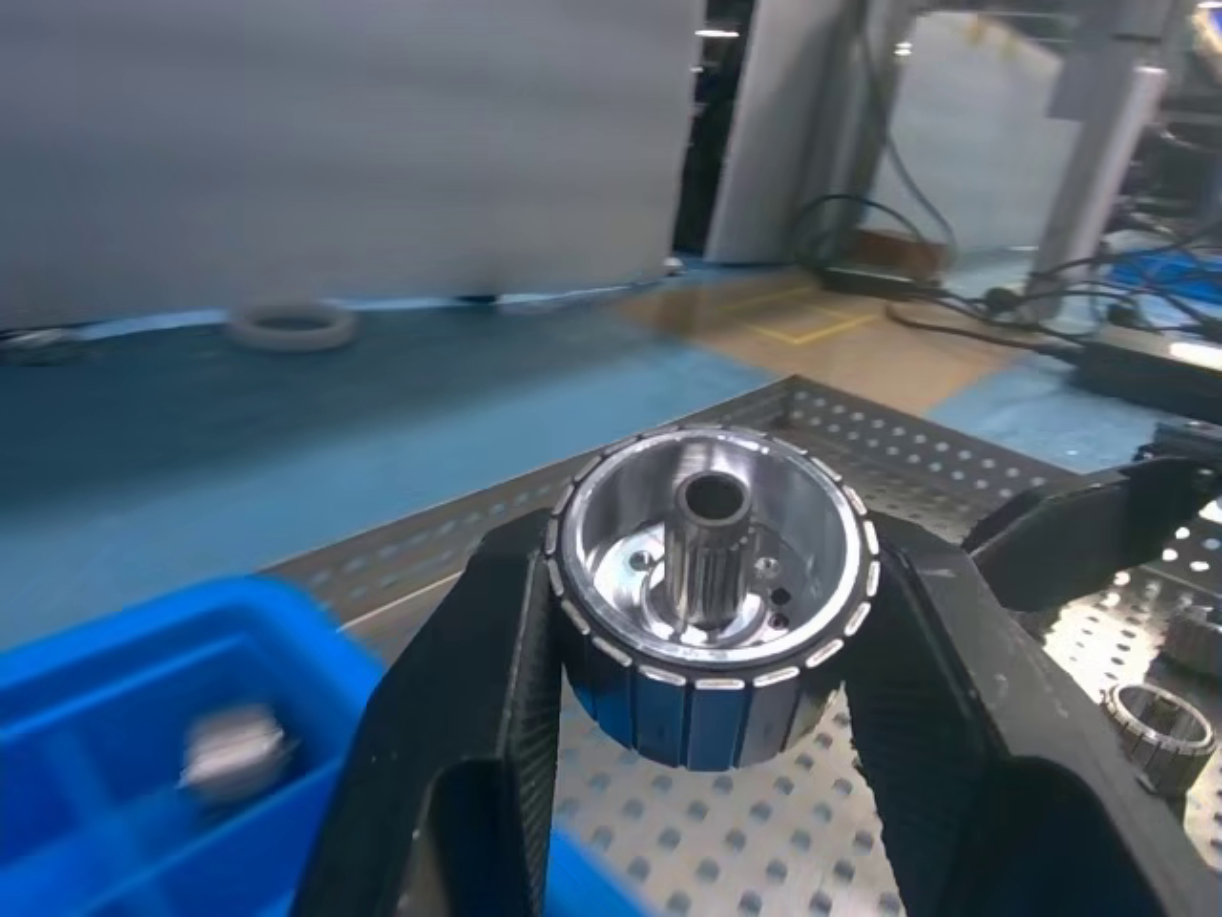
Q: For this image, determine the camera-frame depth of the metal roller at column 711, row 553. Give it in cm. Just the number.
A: 8.2
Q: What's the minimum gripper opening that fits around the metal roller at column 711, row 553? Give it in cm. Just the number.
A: 3.5
